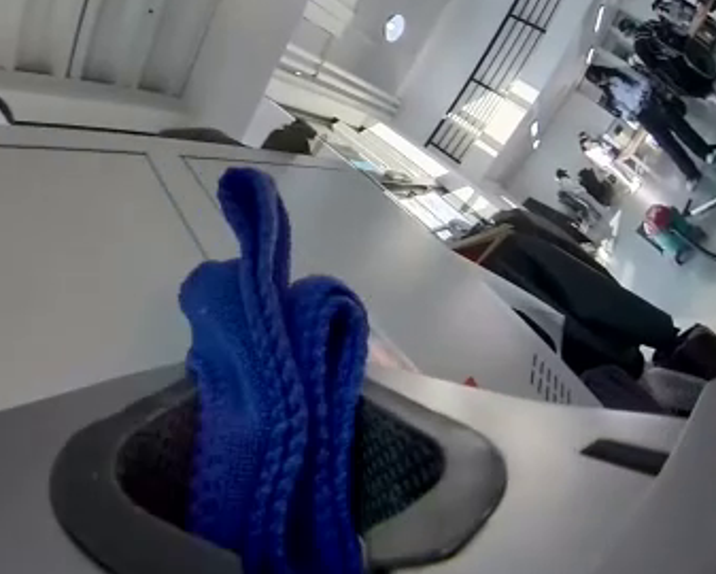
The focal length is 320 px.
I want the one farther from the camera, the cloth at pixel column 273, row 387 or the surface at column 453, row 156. The surface at column 453, row 156
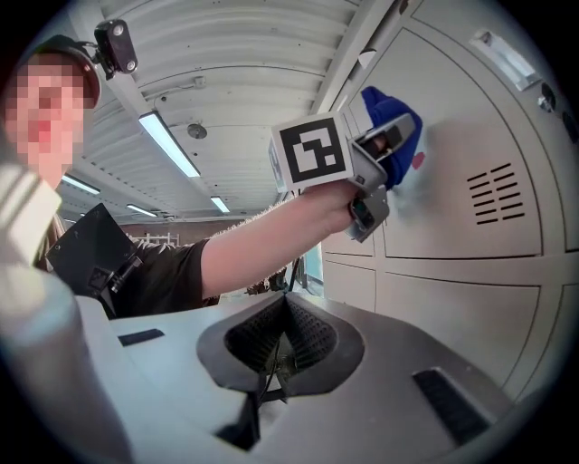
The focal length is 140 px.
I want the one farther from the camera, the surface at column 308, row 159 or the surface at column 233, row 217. The surface at column 233, row 217
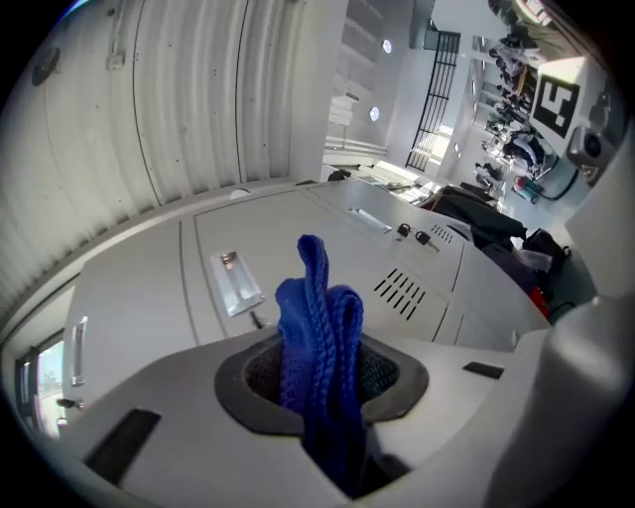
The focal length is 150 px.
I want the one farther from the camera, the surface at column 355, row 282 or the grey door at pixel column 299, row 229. The grey door at pixel column 299, row 229
